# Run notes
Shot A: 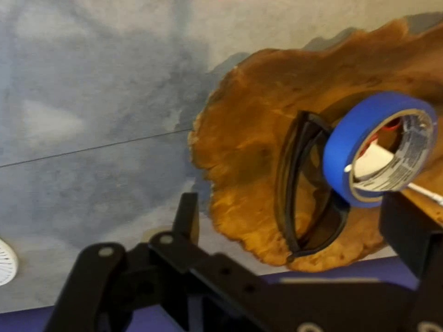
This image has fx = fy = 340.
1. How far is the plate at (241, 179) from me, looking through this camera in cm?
Around 30.4 cm.
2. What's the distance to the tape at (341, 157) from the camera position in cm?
25.8 cm from the camera.
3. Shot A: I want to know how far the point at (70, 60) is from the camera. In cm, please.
I'd estimate 27.7 cm.
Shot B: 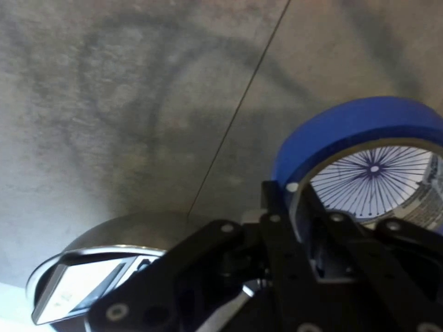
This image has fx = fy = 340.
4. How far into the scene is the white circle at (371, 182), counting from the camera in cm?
Its depth is about 25.4 cm.
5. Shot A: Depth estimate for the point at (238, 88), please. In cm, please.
The camera is 24.8 cm from the point at (238, 88).
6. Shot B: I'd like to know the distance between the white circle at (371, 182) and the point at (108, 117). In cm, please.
Approximately 20.1 cm.
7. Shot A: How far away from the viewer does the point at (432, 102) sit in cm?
28.8 cm from the camera.
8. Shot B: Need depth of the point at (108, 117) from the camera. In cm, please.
About 24.5 cm.
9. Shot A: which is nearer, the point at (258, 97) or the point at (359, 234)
The point at (258, 97) sits closer.
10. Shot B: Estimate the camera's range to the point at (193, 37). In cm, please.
It's about 20.4 cm away.
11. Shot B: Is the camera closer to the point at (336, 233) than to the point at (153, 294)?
No.
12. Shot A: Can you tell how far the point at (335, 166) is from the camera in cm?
It's roughly 26.5 cm from the lens.
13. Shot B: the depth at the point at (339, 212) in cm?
Roughly 13.1 cm from the viewpoint.
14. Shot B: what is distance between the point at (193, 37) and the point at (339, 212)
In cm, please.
~13.5 cm
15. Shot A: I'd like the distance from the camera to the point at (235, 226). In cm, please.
The camera is 31.6 cm from the point at (235, 226).
